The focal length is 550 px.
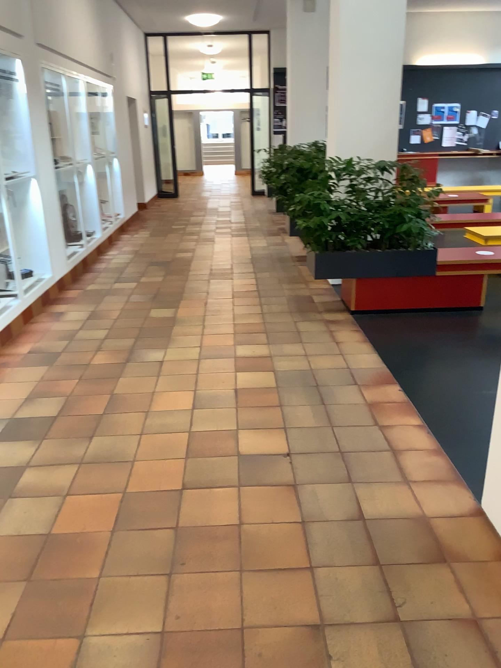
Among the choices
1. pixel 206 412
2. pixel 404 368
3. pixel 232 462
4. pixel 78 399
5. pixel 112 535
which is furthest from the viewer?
pixel 404 368

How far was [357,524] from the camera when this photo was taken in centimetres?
220

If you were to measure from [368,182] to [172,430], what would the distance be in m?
2.77

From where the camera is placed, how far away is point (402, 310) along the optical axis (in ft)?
15.4

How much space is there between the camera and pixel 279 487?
8.00 ft

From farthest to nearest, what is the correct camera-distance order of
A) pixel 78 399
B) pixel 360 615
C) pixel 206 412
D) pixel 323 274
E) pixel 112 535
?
pixel 323 274, pixel 78 399, pixel 206 412, pixel 112 535, pixel 360 615

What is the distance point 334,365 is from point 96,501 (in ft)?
6.05

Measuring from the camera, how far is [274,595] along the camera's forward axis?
74.1 inches

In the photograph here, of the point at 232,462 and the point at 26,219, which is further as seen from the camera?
the point at 26,219

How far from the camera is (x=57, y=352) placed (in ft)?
13.3

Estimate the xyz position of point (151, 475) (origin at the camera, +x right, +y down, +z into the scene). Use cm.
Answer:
(-45, 68, 256)

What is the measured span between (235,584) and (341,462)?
885 mm

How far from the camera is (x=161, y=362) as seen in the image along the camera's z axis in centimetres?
380

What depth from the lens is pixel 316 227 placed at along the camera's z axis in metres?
4.64

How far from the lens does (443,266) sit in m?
4.74

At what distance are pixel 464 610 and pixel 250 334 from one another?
2.67 meters

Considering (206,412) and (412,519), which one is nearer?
(412,519)

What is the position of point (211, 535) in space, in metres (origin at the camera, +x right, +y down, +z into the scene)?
(-0.15, 0.82, 2.17)

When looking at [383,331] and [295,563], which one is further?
[383,331]

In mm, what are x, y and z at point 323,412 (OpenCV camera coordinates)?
(412, 475, 3078)

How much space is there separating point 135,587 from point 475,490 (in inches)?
57.1

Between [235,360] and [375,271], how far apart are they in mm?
1556

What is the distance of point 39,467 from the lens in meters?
2.66
